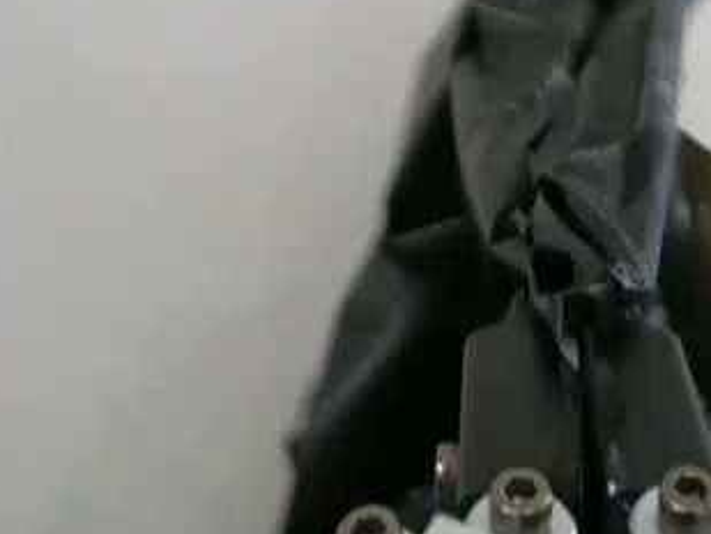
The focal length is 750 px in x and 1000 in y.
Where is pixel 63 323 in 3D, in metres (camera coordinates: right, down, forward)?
(-0.099, 0.015, 0.283)

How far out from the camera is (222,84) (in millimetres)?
303

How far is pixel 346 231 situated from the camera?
33.0cm

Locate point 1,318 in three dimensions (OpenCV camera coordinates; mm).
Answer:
(-116, 14, 275)

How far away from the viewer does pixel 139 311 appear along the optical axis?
293mm

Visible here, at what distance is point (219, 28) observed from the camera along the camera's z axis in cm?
30.2

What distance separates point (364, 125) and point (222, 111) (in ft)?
0.201

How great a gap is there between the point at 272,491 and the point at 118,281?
0.288 feet

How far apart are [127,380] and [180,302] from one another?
2.8cm

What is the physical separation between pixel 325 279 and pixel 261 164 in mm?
45

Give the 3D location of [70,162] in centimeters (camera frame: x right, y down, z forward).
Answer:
(-9.6, -2.7, 28.2)

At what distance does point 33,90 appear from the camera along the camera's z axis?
276mm

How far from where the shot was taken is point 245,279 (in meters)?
0.311

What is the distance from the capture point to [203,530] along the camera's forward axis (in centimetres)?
30.7

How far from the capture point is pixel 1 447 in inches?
10.87

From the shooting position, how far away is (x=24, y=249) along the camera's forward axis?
276 mm
